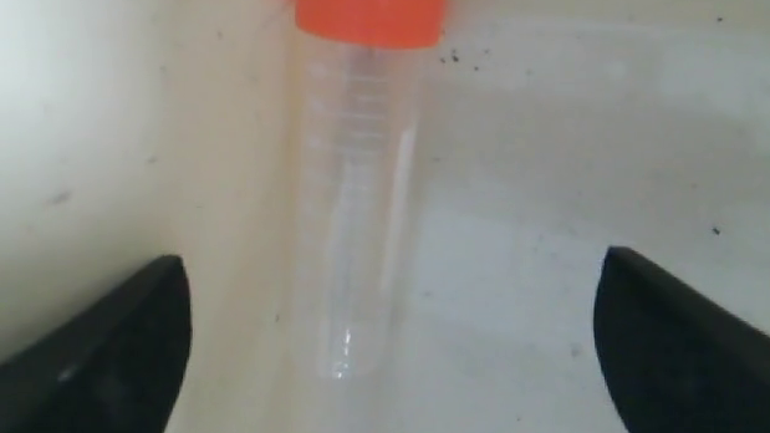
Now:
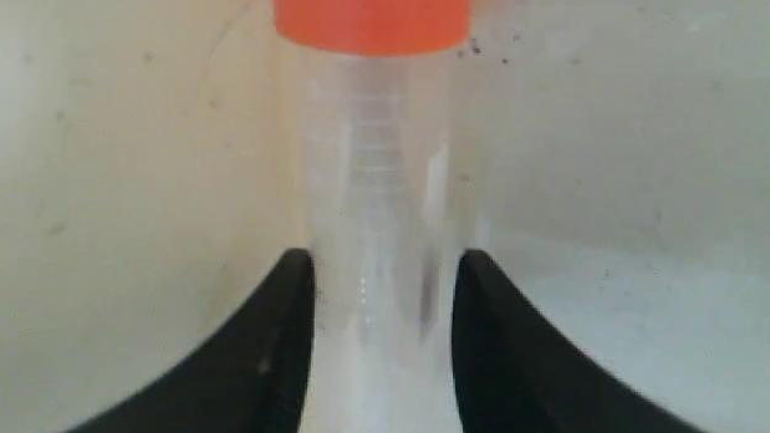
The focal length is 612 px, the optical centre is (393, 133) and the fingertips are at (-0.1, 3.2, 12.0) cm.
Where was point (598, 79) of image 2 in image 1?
[542, 88]
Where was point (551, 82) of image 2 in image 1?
[508, 88]
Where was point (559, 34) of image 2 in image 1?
[516, 52]
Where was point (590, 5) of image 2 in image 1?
[540, 33]
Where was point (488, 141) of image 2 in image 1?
[459, 130]
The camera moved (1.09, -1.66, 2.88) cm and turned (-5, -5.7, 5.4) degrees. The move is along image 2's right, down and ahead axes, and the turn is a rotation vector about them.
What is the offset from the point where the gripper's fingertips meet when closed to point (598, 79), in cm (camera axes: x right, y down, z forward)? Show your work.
In image 1: (542, 88)
Lens distortion: small
Corrected for the turn = (542, 88) rotated by (5, 5.7, -5.4) degrees = (603, 14)
Parallax in y = 14 - 79 = -65 px
Pixels from centre = 14 - 133 = -119 px
Depth = (focal length · move down - pixels from centre · move ahead) / parallax = (612 · (-1.66) - (-119) · 2.88) / (-65) = (-1015.92 - (-342.72)) / (-65) = -673.2 / (-65) = 10.4 cm
Right of the camera = (x - centre x) · depth / focal length = (598 - 393) · 10.4 / 612 = 3.5 cm
Down from the camera = (y - centre y) · depth / focal length = (79 - 133) · 10.4 / 612 = -0.9 cm
From the fingertips = (right, down, depth) - fingertips = (3.5, -0.9, 10.4) - (-0.1, 3.2, 12.0) = (3.6, -4.1, -1.6) cm
Between the fingers? no
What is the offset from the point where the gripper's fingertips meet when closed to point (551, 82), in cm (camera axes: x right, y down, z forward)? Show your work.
In image 1: (508, 88)
Lens distortion: small
Corrected for the turn = (508, 88) rotated by (5, 5.7, -5.4) degrees = (567, 18)
Parallax in y = 18 - 82 = -64 px
Pixels from centre = 18 - 133 = -115 px
Depth = (focal length · move down - pixels from centre · move ahead) / parallax = (612 · (-1.66) - (-115) · 2.88) / (-64) = (-1015.92 - (-331.2)) / (-64) = -684.72 / (-64) = 10.7 cm
Right of the camera = (x - centre x) · depth / focal length = (551 - 393) · 10.7 / 612 = 2.8 cm
Down from the camera = (y - centre y) · depth / focal length = (82 - 133) · 10.7 / 612 = -0.9 cm
From the fingertips = (right, down, depth) - fingertips = (2.8, -0.9, 10.7) - (-0.1, 3.2, 12.0) = (2.9, -4.1, -1.3) cm
Between the fingers? no
